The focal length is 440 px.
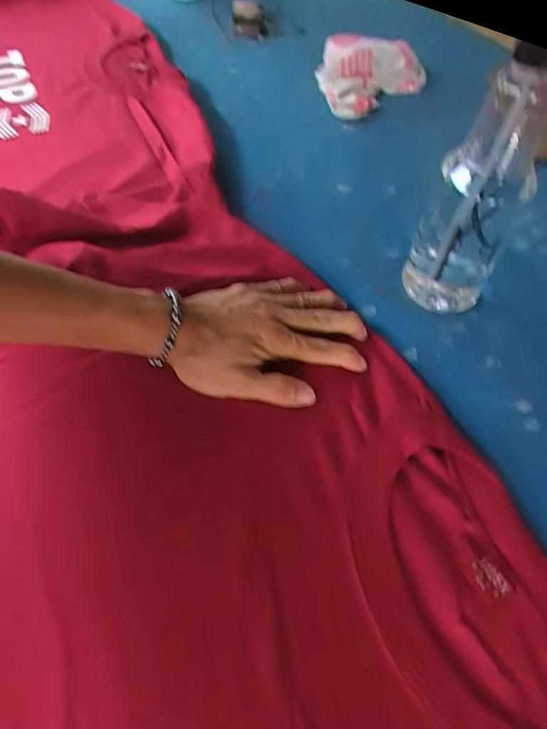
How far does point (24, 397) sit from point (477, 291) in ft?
1.237

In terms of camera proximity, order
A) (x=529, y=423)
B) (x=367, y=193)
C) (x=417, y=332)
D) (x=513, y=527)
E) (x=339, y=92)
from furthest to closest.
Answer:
(x=339, y=92)
(x=367, y=193)
(x=417, y=332)
(x=529, y=423)
(x=513, y=527)

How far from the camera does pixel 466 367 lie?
34.7 cm

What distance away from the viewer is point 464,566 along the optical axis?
26.5 centimetres

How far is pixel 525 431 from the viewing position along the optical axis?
12.67 inches

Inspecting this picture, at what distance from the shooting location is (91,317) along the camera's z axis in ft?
0.987

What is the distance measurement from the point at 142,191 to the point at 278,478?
343 millimetres

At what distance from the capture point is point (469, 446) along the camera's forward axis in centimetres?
31.4

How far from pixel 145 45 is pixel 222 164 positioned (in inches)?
14.10

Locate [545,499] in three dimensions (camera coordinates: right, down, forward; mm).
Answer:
(184, 91, 298)

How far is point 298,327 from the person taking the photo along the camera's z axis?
1.152 ft

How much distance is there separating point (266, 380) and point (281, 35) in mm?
675

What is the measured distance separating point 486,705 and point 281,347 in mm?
244

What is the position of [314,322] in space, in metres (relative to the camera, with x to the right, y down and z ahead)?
(0.033, -0.033, 0.354)

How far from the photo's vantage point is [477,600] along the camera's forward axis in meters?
0.254

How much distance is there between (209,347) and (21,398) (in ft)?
0.470

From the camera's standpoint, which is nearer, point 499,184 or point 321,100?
point 499,184

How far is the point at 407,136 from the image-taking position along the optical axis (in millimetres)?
550

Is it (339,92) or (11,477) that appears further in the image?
(339,92)

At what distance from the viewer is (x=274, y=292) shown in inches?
14.80

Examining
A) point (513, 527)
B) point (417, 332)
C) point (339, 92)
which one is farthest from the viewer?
point (339, 92)

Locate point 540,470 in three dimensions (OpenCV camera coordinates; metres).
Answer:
(0.186, 0.074, 0.308)

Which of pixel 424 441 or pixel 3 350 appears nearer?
pixel 424 441
